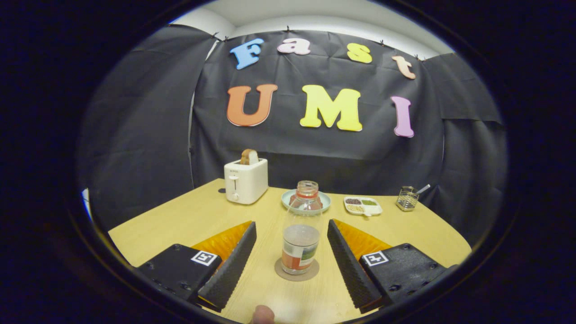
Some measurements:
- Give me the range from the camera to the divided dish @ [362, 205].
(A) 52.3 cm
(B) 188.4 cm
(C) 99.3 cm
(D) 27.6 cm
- A
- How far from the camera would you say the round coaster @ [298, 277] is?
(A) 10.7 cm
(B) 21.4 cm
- B
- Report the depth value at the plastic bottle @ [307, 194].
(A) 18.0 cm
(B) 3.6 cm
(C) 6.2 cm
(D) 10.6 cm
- A
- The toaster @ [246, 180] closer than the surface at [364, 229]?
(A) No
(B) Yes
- A
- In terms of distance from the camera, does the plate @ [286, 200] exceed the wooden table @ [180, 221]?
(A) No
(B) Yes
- B
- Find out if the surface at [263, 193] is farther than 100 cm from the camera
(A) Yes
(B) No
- B
